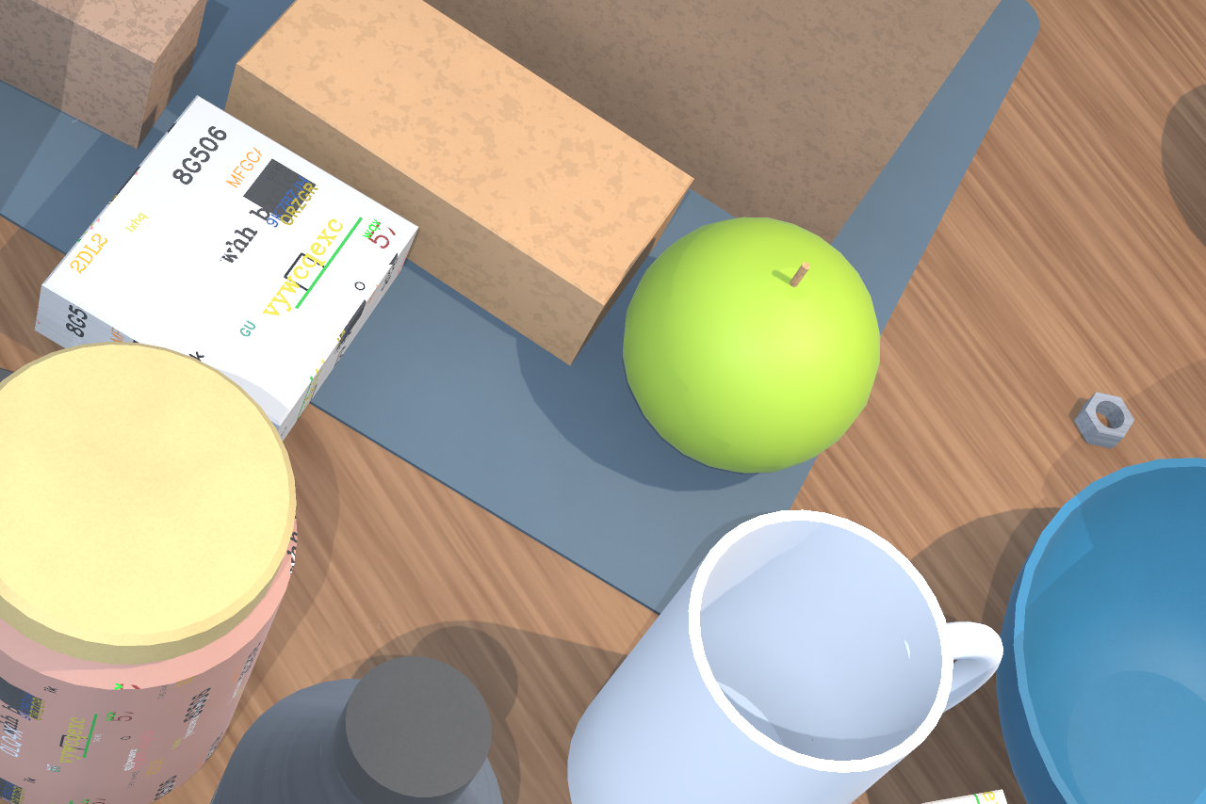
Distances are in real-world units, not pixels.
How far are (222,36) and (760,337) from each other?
216 mm

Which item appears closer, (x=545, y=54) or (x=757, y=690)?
(x=757, y=690)

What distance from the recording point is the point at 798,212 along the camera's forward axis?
74.9 centimetres

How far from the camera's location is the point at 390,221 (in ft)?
2.261

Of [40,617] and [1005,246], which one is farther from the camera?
[1005,246]

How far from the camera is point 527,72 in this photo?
28.29 inches

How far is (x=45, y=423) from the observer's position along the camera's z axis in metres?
0.524

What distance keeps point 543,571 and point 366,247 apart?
113mm

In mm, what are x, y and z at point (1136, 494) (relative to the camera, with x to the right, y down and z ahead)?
(166, 29, 696)

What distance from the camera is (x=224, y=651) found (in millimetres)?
530

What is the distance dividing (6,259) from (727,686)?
0.253m

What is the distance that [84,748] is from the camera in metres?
0.551

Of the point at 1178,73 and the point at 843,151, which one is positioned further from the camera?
the point at 1178,73

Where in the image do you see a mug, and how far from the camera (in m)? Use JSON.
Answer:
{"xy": [789, 665], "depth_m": 0.648}

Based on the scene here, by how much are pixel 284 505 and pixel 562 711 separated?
0.514ft

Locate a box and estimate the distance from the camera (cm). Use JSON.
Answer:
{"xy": [464, 158], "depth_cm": 69.5}

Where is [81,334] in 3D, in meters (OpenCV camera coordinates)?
(-0.153, -0.020, 0.655)

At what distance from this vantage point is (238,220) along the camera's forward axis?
0.673 metres

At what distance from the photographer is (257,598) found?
525 mm
